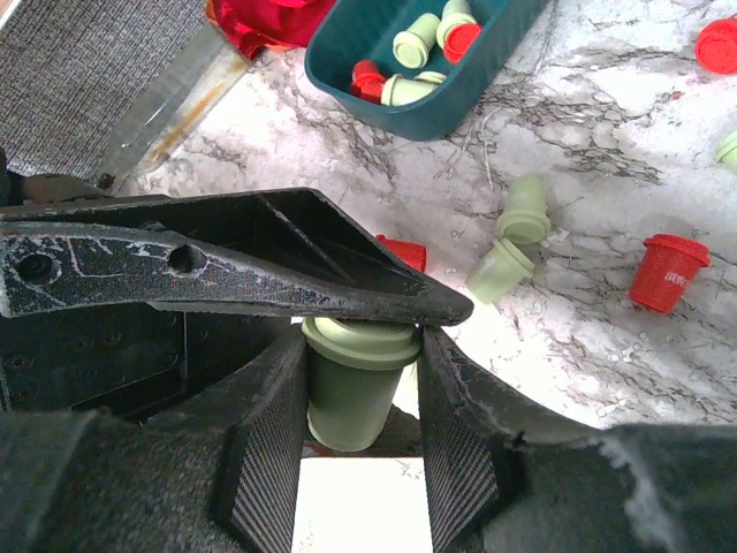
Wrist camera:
- Could you estimate how far the surface at (x=129, y=440) is from the camera?
[A] 9 mm
[B] 4 mm
[C] 19 mm
[D] 40 mm
- [D]
- How far away from the viewer does the surface at (x=555, y=283) sit?
[A] 316 mm
[B] 599 mm
- [A]
- I need to know which of the surface at (x=515, y=310) and the surface at (x=167, y=237) is farther from the camera.
[A] the surface at (x=167, y=237)
[B] the surface at (x=515, y=310)
- [B]
- Tell me the distance from the viewpoint to the surface at (x=457, y=464).
[A] 40 mm
[B] 19 mm
[C] 84 mm
[D] 9 mm
- [C]
- Which of the surface at (x=448, y=484) and the surface at (x=312, y=532) is at the front, depth-wise?
[A] the surface at (x=448, y=484)
[B] the surface at (x=312, y=532)
- [A]
